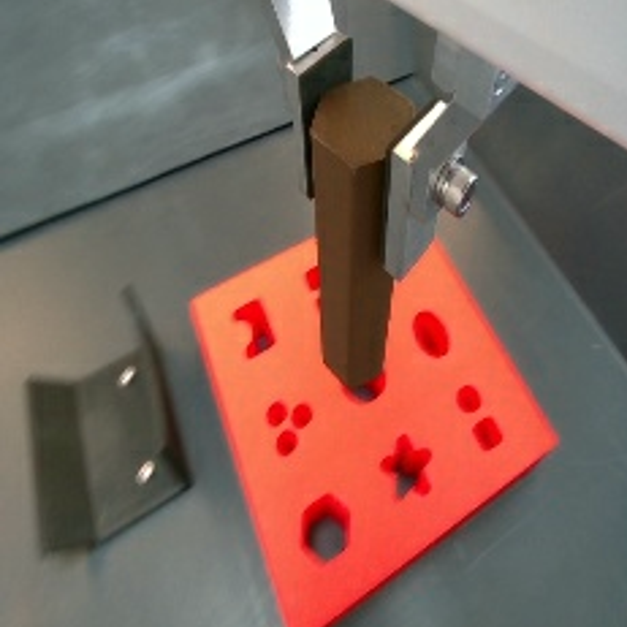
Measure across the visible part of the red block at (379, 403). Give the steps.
Physical size ≈ 22.8 cm
Edge pixels: (239, 474), (497, 345)
Size in the image = √((497 - 239)² + (474 - 345)²) = 288 px
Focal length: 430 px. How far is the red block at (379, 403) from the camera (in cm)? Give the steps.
Depth = focal length × physical size / size in the image = 430 × 22.8 / 288 = 34.0 cm
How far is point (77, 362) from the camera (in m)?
0.407
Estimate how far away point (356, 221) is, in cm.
13.2
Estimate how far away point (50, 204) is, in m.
0.477
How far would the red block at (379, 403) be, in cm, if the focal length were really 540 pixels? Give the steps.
Depth = focal length × physical size / size in the image = 540 × 22.8 / 288 = 42.8 cm
